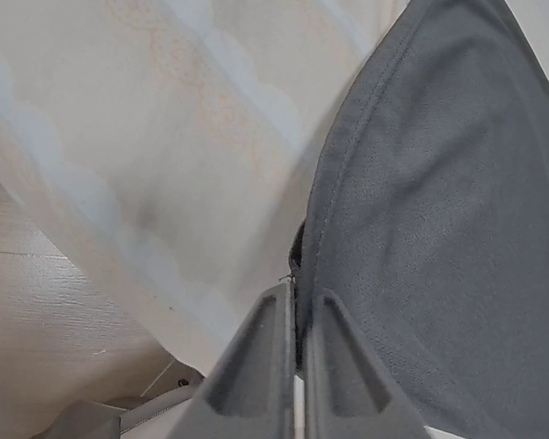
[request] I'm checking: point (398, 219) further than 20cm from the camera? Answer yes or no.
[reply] no
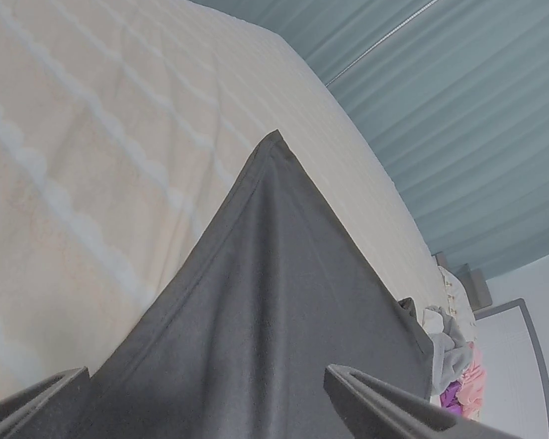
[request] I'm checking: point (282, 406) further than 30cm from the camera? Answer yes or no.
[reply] no
